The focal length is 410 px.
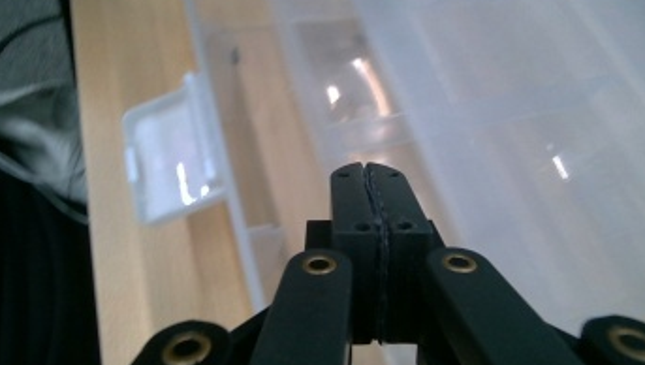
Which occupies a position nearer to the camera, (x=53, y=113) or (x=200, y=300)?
(x=200, y=300)

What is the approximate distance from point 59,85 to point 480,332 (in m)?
0.392

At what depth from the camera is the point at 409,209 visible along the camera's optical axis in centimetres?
8.8

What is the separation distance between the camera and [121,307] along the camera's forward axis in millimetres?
249

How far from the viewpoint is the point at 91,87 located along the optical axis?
30.7 cm

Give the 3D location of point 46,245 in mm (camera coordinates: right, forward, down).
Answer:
(-182, 272, 41)

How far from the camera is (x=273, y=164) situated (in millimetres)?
307

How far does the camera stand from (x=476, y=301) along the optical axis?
61 mm

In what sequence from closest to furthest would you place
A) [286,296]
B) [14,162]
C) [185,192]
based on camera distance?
[286,296], [185,192], [14,162]

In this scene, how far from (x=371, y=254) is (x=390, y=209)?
12 mm

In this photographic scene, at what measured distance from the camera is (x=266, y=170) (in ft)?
0.997

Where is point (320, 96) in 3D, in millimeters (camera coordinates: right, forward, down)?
(-1, 337, -71)

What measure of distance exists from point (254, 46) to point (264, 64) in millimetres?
21

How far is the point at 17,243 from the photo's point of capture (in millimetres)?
258

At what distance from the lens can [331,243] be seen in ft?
0.273

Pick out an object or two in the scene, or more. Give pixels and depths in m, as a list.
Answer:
- latch (172, 162): 0.218 m

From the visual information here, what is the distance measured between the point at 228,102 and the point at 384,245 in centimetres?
26.6

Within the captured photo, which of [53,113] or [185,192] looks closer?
[185,192]
